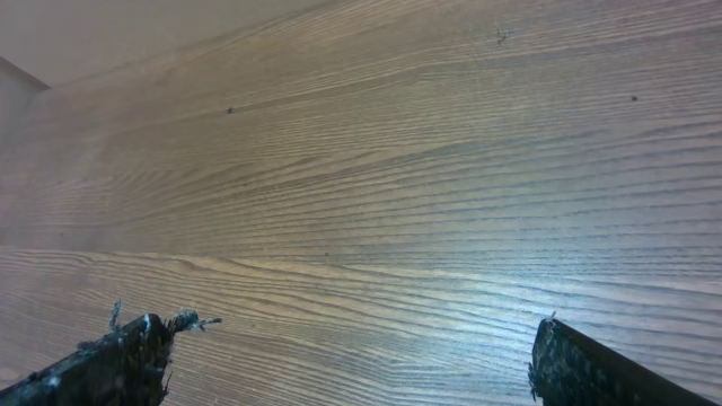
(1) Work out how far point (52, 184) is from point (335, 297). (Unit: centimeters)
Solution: Estimated: 62.1cm.
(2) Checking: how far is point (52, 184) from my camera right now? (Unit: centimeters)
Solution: It's roughly 64.2cm from the lens.
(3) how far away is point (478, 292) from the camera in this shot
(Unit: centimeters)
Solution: Looks like 27.8cm.
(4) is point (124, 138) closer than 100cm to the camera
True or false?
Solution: True
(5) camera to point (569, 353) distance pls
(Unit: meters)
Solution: The depth is 0.079m.
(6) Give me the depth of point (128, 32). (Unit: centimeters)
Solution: Roughly 64.2cm from the viewpoint.
